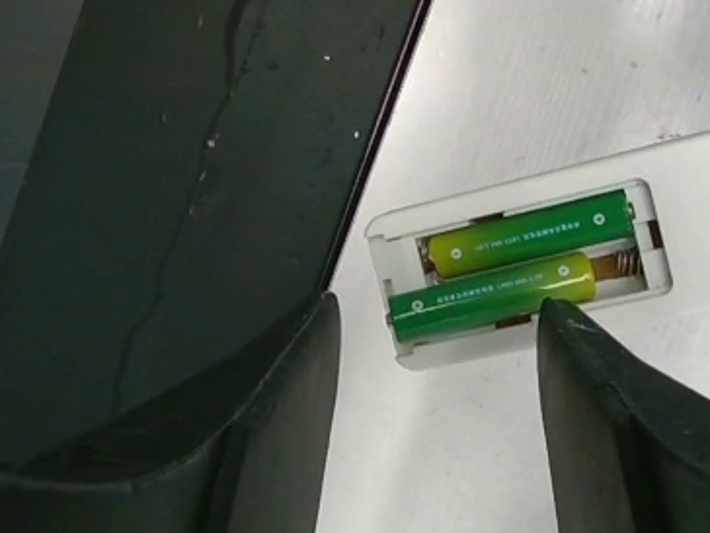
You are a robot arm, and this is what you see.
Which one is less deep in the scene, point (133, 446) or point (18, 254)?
point (133, 446)
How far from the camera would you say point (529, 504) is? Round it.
34 cm
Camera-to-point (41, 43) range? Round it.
34 cm
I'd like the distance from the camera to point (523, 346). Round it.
16 cm
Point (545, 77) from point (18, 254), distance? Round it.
24 cm
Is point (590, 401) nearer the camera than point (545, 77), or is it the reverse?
point (590, 401)
